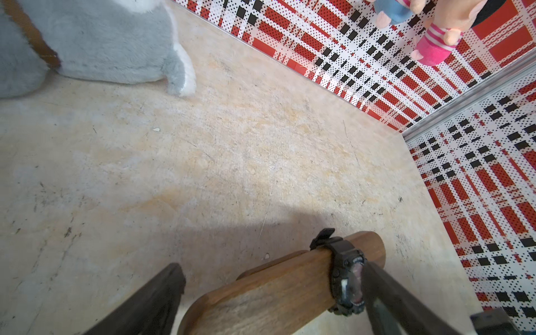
the black watch L-R distance from jaws - Right by 79 mm.
fingertips to the brown wooden stand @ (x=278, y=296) - Right by 6 mm, down by 72 mm, forward by 31 mm.
approach-axis distance from the fingertips to the black watch - 67 mm.
